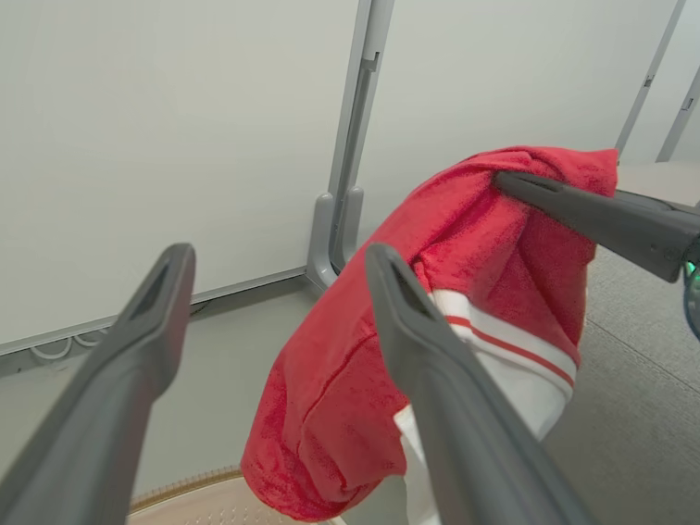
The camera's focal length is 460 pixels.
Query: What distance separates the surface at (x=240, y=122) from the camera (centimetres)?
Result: 67.1 cm.
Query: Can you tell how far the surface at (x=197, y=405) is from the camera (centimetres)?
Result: 69.4 cm.
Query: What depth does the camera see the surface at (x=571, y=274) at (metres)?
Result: 0.220 m.
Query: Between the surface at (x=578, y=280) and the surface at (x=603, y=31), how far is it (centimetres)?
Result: 123.3 cm.
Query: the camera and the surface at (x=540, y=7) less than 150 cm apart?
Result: Yes.
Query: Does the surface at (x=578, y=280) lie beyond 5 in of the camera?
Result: Yes.
